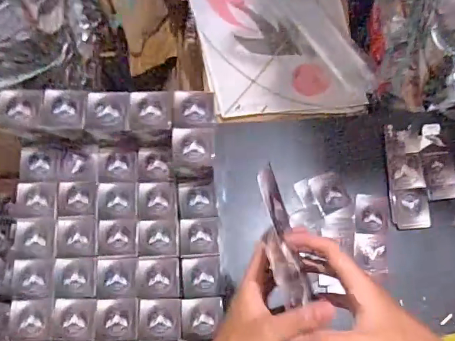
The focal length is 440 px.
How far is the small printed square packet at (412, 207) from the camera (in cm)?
76.3
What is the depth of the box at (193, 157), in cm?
66.1
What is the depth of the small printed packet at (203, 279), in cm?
66.0
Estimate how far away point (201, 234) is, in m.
0.673
